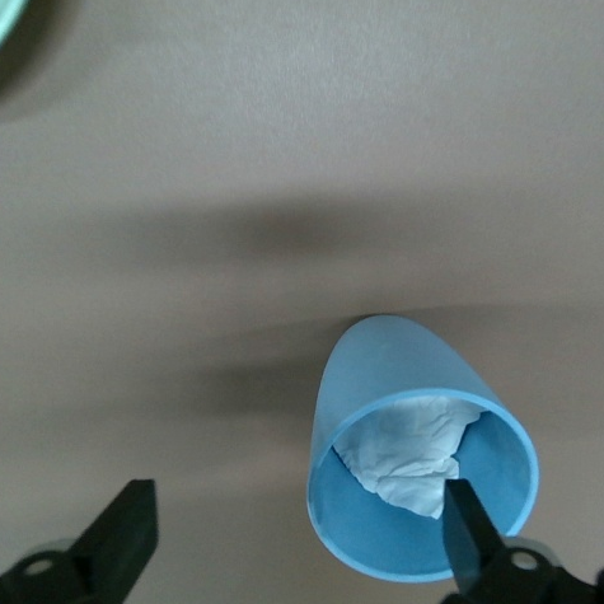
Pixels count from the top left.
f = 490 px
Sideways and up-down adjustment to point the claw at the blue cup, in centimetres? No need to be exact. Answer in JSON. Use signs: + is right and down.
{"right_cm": 3, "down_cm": -4}
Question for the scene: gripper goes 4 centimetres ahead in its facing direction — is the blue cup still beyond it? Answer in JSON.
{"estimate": false}
